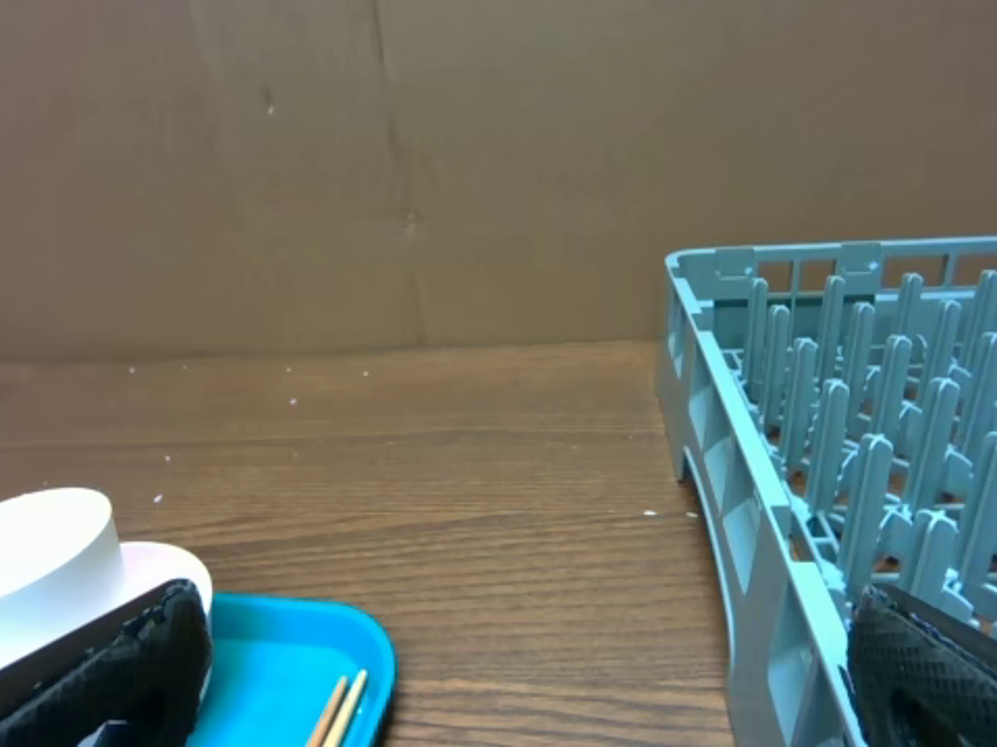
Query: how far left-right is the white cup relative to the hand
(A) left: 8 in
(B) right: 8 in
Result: A
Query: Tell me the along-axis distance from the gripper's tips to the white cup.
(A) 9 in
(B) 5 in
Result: B
